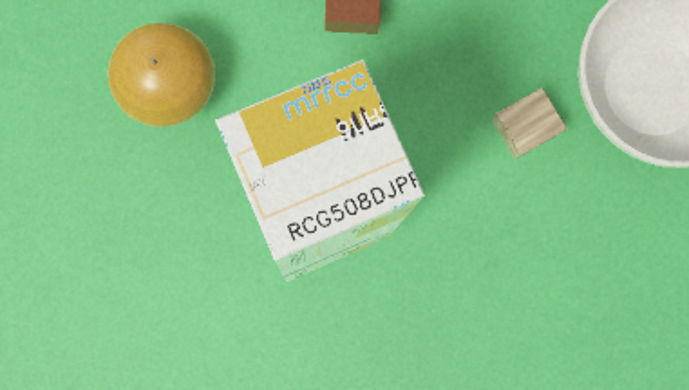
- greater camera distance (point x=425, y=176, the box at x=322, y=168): Point x=425, y=176.
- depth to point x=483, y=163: 25.3 inches.
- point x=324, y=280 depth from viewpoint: 24.8 inches.
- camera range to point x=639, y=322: 24.9 inches.
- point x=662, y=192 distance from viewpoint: 25.4 inches.
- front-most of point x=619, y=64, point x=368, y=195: Point x=368, y=195.
